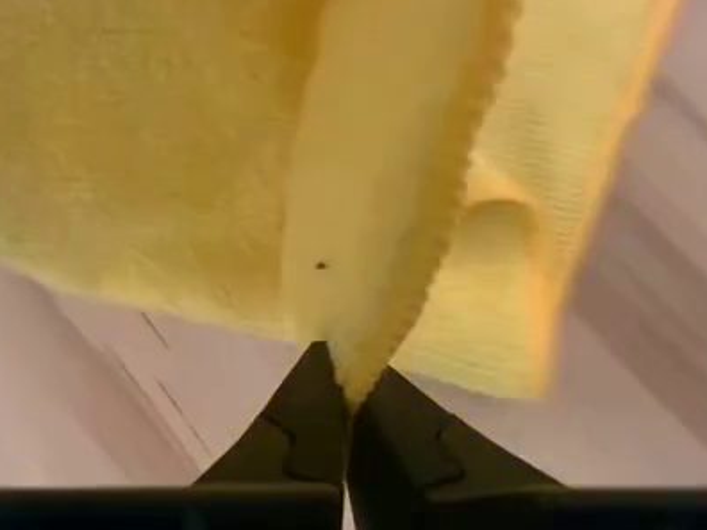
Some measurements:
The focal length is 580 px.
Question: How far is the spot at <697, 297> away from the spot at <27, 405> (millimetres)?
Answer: approx 196mm

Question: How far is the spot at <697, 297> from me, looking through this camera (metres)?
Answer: Close to 0.145m.

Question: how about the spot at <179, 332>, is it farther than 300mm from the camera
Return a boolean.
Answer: false

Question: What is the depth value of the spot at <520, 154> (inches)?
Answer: Roughly 5.6in.

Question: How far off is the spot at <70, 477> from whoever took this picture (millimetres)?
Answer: Its depth is about 178mm.

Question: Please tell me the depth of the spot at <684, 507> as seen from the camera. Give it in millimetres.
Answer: About 38mm.

